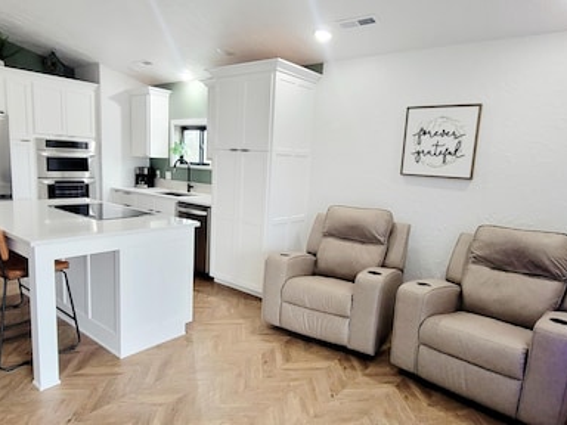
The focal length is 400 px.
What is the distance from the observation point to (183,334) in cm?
294

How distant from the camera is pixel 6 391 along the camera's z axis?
85.8 inches

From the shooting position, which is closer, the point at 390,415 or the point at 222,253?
the point at 390,415

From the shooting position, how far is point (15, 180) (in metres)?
4.62

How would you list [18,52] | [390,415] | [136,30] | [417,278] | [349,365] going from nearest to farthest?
1. [390,415]
2. [349,365]
3. [417,278]
4. [136,30]
5. [18,52]

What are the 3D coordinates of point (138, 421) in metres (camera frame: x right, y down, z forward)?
(-0.73, 1.04, 2.00)

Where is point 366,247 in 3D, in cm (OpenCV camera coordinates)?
(65, 27, 314)

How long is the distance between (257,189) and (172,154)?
7.03 feet

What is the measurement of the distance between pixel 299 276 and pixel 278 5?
2036 millimetres

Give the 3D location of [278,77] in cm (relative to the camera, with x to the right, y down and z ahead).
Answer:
(-4, -115, 342)

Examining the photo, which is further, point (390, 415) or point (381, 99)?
point (381, 99)

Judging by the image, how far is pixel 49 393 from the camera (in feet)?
7.17

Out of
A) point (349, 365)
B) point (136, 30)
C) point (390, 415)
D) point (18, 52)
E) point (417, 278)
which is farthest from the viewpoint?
point (18, 52)

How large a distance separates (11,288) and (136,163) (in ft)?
8.33

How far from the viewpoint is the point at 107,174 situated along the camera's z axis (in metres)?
5.43

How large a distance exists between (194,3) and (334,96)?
1424mm

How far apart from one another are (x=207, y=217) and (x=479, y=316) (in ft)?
8.70

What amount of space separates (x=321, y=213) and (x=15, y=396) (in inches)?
99.6

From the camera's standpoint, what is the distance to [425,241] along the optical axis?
130 inches

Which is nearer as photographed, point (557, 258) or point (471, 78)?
point (557, 258)

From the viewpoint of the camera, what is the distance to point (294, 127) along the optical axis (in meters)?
3.68

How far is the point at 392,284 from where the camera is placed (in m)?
2.78

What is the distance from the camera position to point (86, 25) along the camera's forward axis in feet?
13.6
